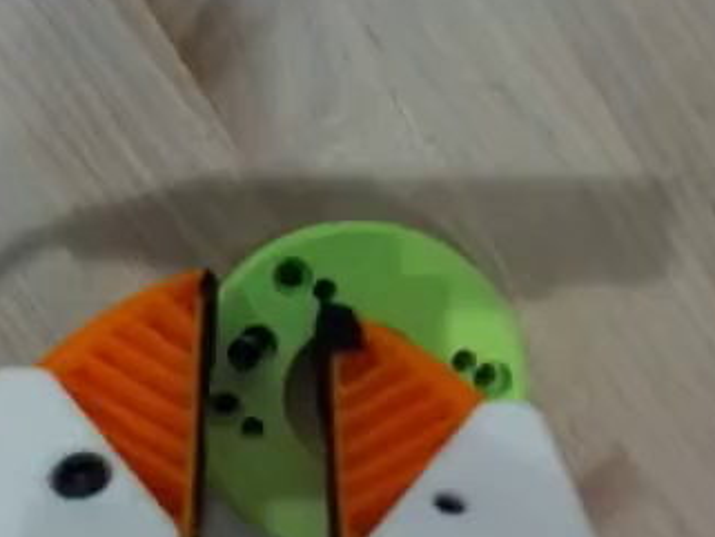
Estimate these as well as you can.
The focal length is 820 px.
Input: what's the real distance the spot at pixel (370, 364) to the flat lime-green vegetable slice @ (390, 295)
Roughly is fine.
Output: 1 inch.
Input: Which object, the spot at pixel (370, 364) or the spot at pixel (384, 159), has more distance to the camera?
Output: The spot at pixel (384, 159).
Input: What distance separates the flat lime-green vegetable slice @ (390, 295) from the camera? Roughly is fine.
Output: 8 inches.
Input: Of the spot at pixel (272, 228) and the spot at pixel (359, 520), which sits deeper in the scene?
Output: The spot at pixel (272, 228).
